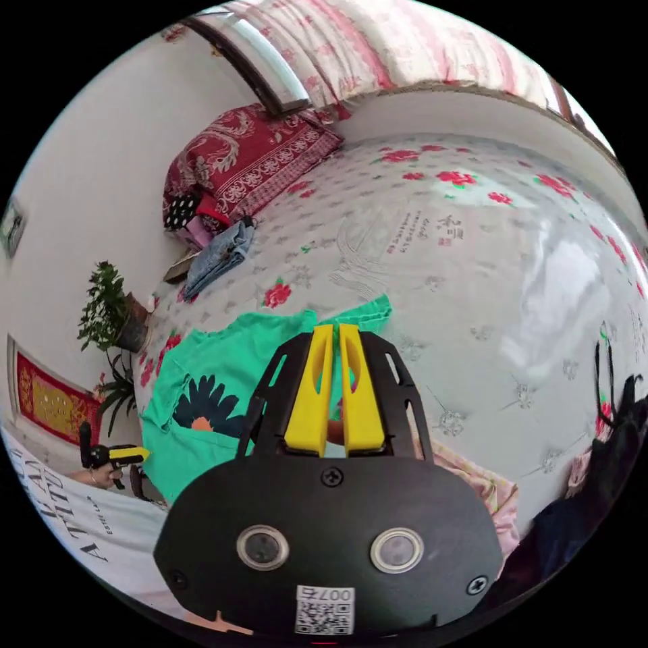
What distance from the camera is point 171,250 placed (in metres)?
1.127

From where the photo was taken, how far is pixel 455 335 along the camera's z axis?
11.57 inches

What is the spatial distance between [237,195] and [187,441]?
1182 mm

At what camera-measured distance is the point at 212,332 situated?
1.823ft

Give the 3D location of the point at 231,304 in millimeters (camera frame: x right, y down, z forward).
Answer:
(-317, -87, 600)

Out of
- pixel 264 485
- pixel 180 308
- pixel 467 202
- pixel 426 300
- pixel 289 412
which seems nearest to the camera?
pixel 264 485

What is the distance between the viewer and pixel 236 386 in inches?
16.28

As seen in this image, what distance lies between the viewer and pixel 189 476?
33.6 centimetres

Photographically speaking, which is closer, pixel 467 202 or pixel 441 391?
pixel 441 391

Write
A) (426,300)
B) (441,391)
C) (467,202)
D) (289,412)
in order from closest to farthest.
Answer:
(289,412) → (441,391) → (426,300) → (467,202)

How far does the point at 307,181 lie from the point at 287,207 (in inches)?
12.34

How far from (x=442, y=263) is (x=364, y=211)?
1.160ft

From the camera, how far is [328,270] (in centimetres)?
49.4

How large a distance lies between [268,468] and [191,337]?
28.18 inches

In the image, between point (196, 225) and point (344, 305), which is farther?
point (196, 225)

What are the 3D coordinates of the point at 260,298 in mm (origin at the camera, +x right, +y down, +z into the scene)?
(-192, -93, 548)

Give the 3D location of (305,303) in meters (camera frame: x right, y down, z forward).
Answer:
(-0.047, -0.065, 0.467)

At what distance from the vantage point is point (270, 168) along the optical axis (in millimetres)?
928

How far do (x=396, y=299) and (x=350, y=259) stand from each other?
181mm

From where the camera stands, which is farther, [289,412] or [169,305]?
[169,305]

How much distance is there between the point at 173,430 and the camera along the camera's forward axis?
15.97 inches

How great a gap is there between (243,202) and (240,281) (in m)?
0.644

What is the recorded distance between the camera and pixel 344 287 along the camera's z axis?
444 millimetres
